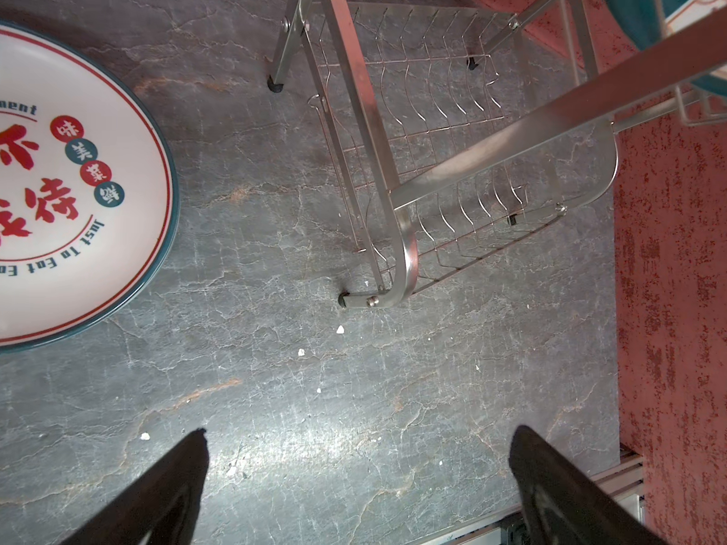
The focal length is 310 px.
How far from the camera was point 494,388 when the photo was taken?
450 mm

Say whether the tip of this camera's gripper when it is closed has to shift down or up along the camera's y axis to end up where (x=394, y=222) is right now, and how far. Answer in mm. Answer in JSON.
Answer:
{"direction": "up", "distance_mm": 81}

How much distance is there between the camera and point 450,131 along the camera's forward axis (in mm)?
438

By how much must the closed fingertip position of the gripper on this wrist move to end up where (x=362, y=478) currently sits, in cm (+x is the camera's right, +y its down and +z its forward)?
(-0.1, 16.6, 24.8)

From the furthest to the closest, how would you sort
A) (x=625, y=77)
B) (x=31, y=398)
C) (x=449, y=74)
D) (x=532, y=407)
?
(x=532, y=407)
(x=449, y=74)
(x=31, y=398)
(x=625, y=77)

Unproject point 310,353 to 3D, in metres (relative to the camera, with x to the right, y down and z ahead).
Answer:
(-0.056, 0.080, 0.325)

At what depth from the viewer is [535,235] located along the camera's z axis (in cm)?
51.4

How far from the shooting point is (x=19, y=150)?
20.7cm

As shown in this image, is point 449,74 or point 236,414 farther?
point 449,74

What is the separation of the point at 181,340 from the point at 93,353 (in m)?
0.06

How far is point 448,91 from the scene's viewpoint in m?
0.44

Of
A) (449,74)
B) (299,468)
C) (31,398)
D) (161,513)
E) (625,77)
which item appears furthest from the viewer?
(449,74)

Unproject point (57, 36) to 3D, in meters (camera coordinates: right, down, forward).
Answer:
(-0.247, -0.178, 0.242)

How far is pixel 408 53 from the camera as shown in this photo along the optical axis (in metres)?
0.41

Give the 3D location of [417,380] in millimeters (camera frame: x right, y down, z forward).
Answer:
(68, 127, 387)

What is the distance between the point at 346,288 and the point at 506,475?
0.36m

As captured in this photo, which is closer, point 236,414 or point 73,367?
point 73,367

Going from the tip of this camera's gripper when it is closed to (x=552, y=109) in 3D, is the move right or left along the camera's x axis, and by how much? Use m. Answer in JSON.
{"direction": "right", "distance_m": 0.070}

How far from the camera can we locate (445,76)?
0.44 m

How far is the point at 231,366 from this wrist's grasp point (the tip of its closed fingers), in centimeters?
23.2

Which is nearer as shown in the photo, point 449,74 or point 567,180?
point 449,74

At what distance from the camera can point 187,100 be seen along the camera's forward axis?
0.28m

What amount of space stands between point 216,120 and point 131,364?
0.22m

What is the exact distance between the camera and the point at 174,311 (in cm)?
27.0

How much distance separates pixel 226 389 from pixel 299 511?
141mm

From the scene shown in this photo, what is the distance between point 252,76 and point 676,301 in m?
0.81

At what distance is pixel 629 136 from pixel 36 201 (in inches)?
38.32
